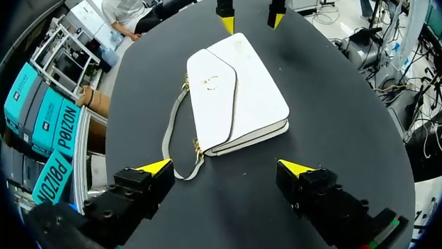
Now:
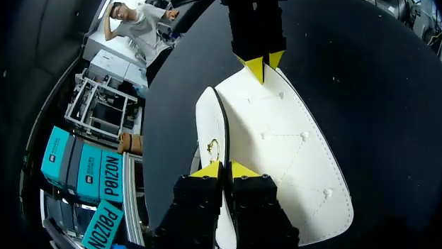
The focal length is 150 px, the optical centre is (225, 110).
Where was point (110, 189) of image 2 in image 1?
[63, 140]
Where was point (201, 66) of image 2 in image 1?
[189, 41]
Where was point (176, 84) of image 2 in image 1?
[161, 49]
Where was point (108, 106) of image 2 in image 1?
[71, 59]
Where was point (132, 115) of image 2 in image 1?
[90, 76]
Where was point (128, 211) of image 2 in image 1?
[77, 166]
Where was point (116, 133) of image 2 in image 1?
[71, 90]
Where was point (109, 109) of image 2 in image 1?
[71, 64]
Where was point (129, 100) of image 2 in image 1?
[92, 60]
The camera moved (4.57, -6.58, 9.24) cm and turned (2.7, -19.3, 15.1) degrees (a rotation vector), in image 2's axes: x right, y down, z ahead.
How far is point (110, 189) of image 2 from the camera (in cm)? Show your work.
Same point in image 1: (63, 140)
Lens distortion: too large to triangulate
Depth ~ 59.9 cm
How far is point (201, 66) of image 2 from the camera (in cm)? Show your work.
Same point in image 1: (189, 41)
Lens distortion: too large to triangulate
Depth ~ 35.3 cm
